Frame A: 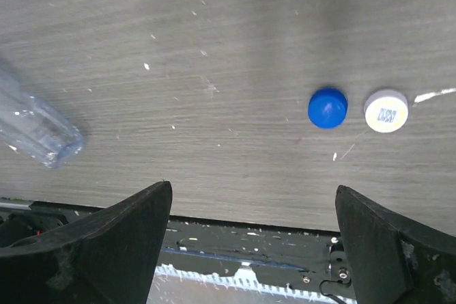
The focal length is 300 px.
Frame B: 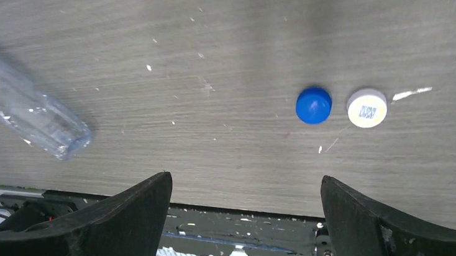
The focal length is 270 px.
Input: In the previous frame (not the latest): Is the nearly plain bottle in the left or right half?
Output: left
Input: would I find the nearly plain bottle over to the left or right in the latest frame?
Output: left
